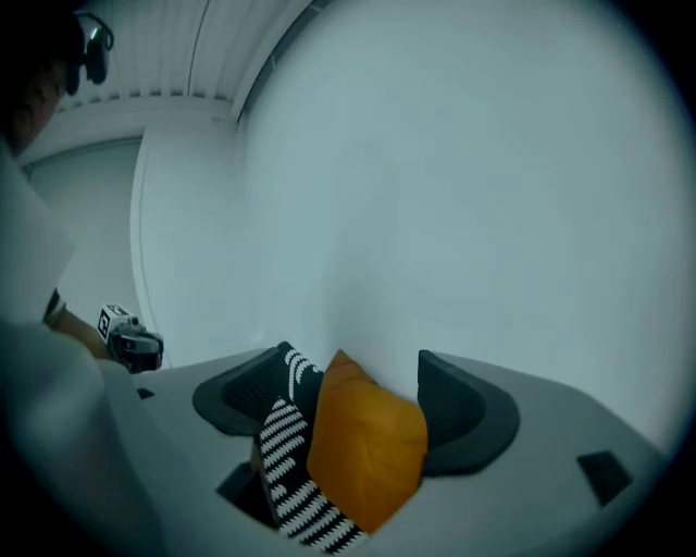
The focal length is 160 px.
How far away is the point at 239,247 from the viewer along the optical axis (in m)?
1.259

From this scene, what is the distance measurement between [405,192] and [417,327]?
0.872 feet

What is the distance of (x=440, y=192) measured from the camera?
237 millimetres

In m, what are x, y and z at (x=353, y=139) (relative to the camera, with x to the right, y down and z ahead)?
(0.010, -0.334, 0.337)

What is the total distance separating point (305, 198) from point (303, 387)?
2.462ft

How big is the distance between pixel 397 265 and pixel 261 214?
827 millimetres

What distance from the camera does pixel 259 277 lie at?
943 mm

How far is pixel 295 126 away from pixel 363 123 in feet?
1.286

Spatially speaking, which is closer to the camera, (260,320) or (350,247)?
(350,247)

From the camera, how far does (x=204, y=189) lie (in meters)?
1.020

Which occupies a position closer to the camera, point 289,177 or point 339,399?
point 339,399

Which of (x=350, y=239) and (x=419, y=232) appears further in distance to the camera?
(x=350, y=239)

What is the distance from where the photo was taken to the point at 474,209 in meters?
0.205

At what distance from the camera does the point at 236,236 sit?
4.058ft

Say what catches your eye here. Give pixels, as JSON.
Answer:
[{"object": "cushion", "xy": [365, 447]}]

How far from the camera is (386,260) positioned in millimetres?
338

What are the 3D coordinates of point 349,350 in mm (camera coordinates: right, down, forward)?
(0, 226, 467)

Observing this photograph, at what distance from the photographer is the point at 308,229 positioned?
0.524 m
